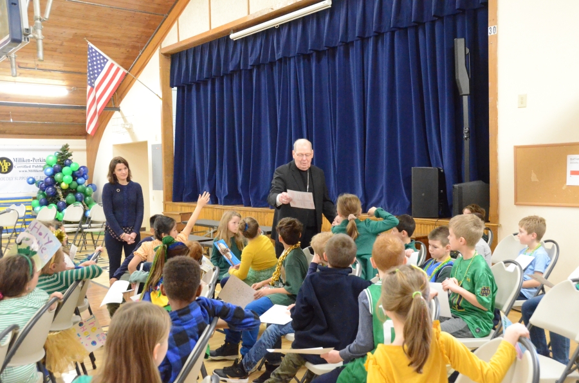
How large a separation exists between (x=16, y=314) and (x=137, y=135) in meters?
8.38

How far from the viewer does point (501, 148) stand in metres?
4.75

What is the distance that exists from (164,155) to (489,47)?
6280 millimetres

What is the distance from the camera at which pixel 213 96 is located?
345 inches

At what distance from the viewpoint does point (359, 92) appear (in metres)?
6.32

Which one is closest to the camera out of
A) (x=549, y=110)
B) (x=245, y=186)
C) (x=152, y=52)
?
(x=549, y=110)

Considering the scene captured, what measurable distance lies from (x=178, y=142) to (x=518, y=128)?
247 inches

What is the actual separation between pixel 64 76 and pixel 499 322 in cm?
992

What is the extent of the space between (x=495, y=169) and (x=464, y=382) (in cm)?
355

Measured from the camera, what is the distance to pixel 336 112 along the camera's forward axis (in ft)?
21.7

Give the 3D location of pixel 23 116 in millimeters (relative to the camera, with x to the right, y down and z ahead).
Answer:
(-5905, -1664, 11164)

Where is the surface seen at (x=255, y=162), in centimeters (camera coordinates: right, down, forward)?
(-53, -46, 783)

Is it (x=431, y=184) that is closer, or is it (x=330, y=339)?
(x=330, y=339)

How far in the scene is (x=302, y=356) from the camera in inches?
93.0

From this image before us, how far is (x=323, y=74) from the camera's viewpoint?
6840 mm

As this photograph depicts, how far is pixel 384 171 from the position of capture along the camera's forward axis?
602cm

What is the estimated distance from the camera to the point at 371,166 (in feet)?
20.5

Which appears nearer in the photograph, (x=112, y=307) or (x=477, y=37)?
(x=112, y=307)

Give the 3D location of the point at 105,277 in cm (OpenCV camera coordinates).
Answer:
(-244, 115, 669)

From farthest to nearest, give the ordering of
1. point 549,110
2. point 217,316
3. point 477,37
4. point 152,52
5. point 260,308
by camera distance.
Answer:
point 152,52 → point 477,37 → point 549,110 → point 260,308 → point 217,316

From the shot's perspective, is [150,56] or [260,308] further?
[150,56]

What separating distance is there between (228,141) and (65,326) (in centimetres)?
577

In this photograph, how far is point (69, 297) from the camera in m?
2.72
